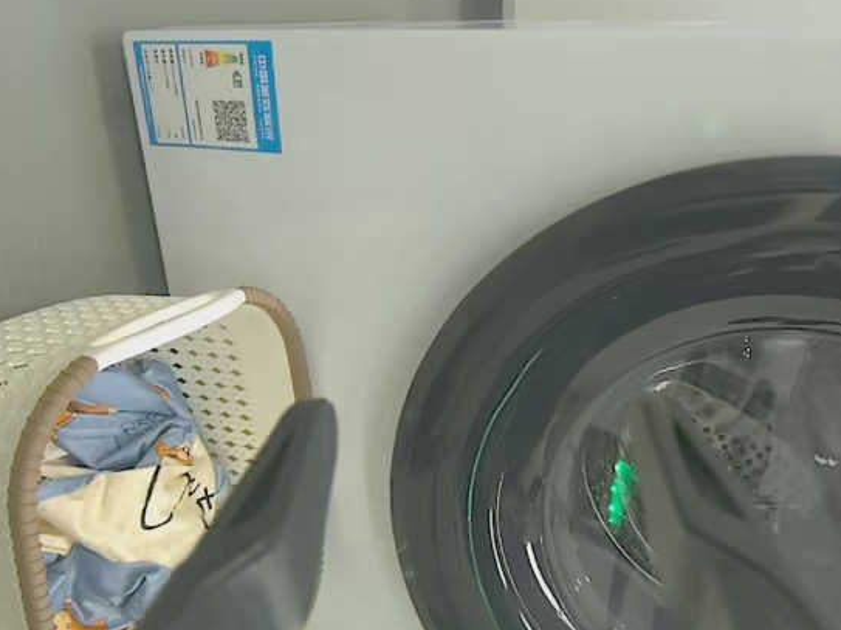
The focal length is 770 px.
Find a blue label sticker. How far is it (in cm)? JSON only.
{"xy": [202, 84], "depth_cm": 46.7}
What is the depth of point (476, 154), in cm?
41.9
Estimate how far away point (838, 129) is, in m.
0.353
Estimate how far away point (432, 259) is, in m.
0.453
